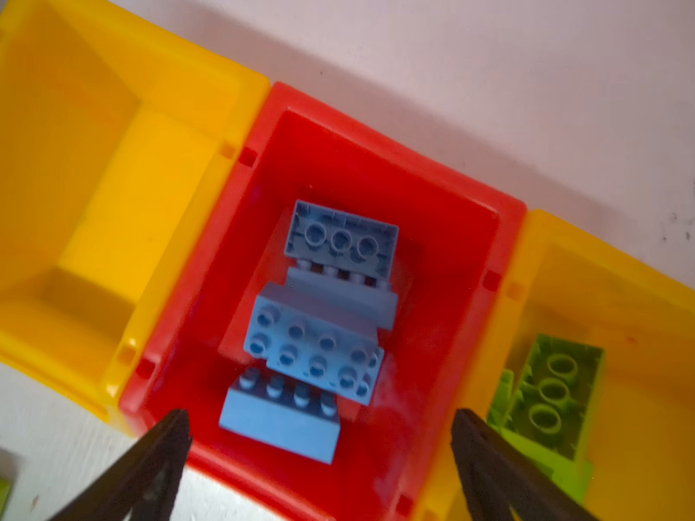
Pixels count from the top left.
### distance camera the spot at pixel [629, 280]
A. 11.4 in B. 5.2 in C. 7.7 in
B

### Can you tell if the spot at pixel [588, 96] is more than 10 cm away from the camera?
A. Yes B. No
A

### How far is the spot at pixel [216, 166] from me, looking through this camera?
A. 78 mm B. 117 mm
B

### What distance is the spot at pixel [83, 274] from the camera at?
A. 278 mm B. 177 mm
B

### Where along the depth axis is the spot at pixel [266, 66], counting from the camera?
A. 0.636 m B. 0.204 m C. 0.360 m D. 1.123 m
B

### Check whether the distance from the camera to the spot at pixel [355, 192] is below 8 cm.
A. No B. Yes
A

